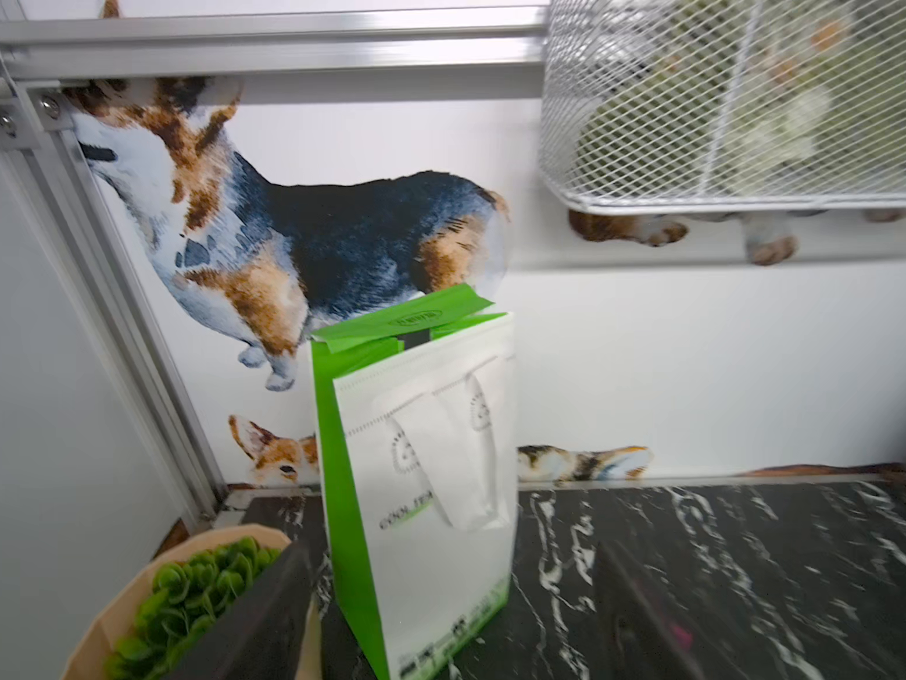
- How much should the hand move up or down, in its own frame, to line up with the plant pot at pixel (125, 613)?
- Down 17.2 centimetres.
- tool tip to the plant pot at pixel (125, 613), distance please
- 28.6 centimetres.
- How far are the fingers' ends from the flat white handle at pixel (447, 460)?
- 12.3 centimetres.
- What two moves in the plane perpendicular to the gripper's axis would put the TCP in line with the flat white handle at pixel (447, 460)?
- Left 0.4 centimetres; down 6.6 centimetres.
